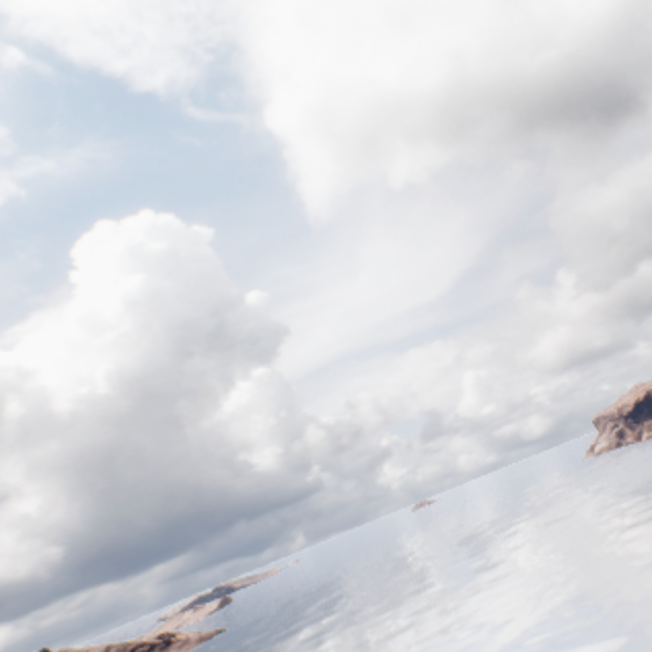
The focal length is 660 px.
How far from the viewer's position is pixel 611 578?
4756cm

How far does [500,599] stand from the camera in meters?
57.3

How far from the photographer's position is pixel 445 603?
218ft

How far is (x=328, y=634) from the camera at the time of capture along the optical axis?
259ft

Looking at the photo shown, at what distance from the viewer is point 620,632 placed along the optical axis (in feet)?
116

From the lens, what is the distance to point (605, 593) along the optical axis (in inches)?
1753

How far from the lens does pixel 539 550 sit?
240ft

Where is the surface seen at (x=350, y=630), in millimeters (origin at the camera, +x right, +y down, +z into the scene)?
(3461, 35708, 75108)

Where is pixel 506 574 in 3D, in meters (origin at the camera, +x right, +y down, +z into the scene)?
(19.90, 27.23, 67.23)

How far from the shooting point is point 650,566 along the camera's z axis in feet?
151

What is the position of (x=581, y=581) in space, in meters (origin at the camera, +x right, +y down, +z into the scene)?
(21.64, 21.70, 51.15)

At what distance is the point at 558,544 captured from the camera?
72056 millimetres
